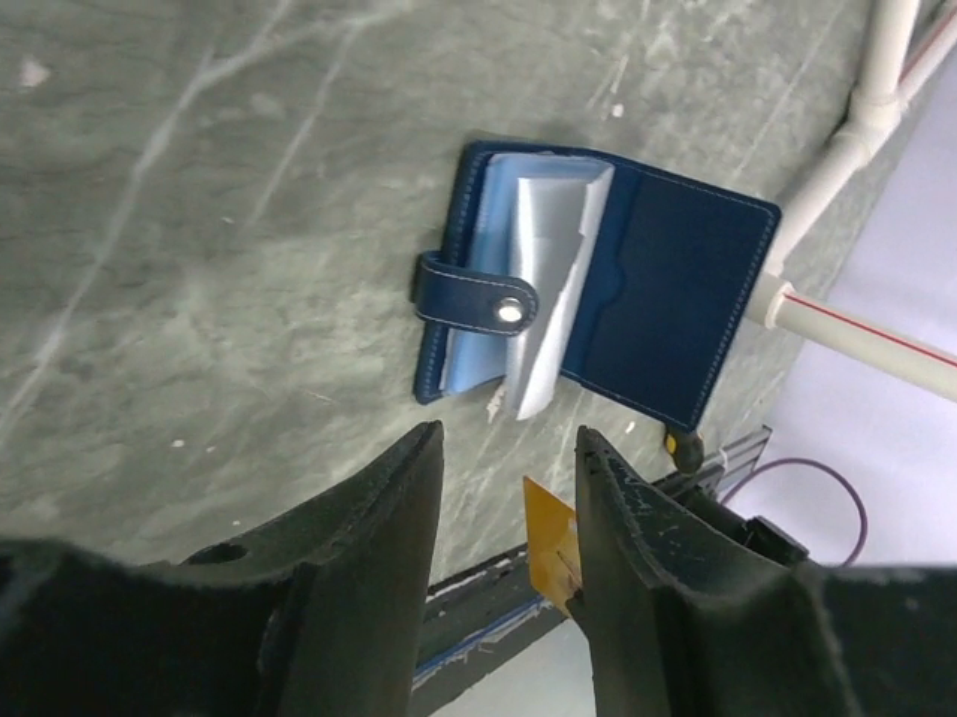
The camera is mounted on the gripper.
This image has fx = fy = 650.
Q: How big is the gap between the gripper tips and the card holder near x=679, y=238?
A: 0.153m from the fingertips.
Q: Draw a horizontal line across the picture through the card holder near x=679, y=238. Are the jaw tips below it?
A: Yes.
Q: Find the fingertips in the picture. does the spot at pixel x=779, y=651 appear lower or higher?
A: In the picture, the spot at pixel x=779, y=651 appears lower than the fingertips.
